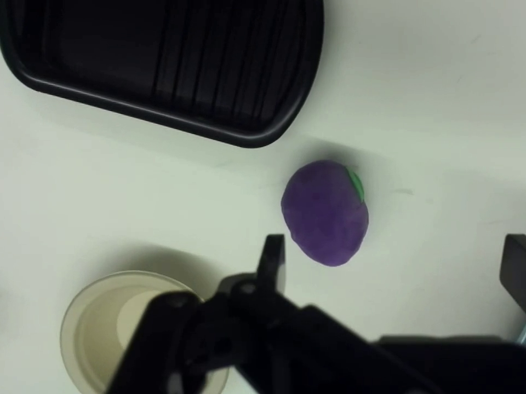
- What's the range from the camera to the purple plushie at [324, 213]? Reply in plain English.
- The purple plushie at [324, 213] is at a depth of 29.9 centimeters.
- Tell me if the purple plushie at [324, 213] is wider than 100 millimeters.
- no
